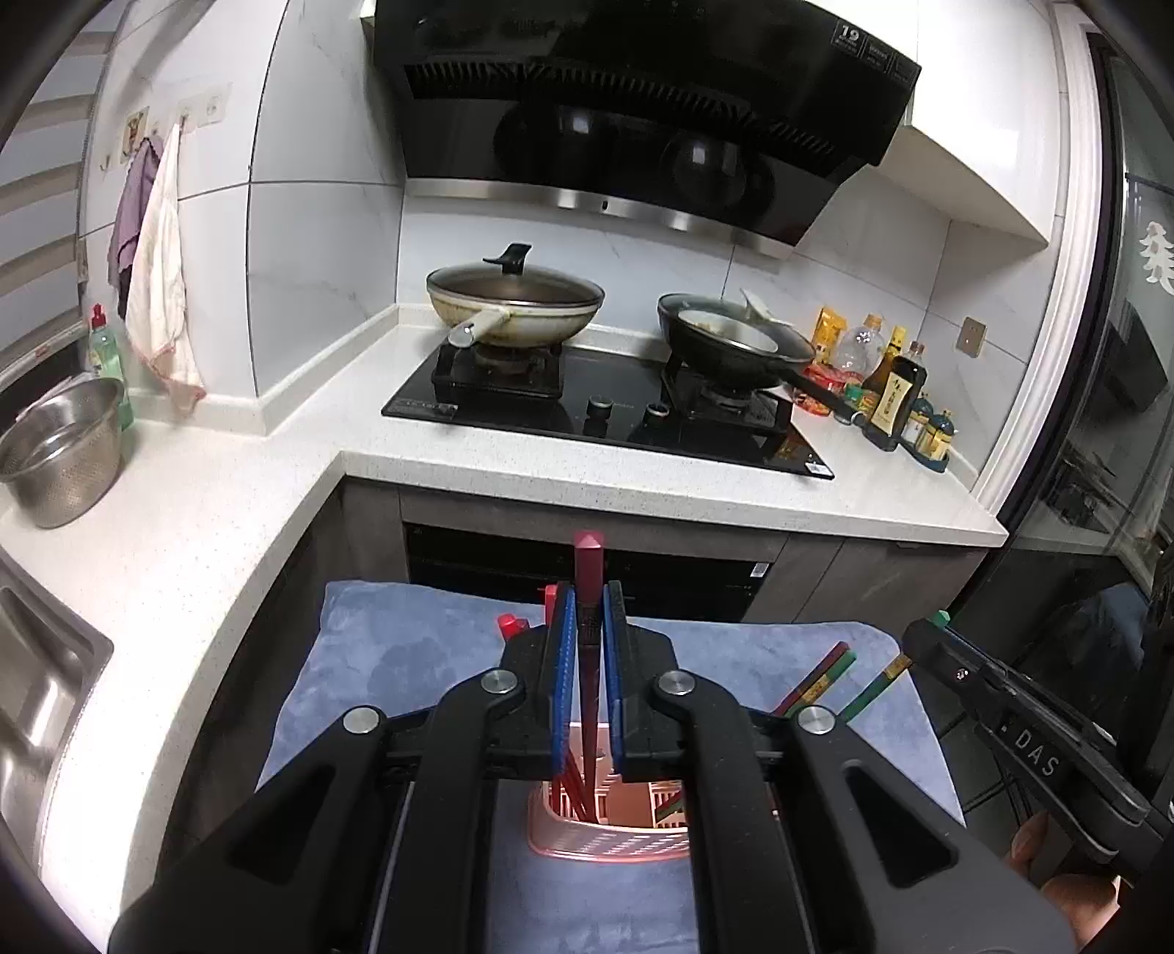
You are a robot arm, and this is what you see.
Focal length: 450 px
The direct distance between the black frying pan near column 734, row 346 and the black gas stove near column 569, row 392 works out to 30 centimeters.
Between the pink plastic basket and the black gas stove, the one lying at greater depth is the black gas stove.
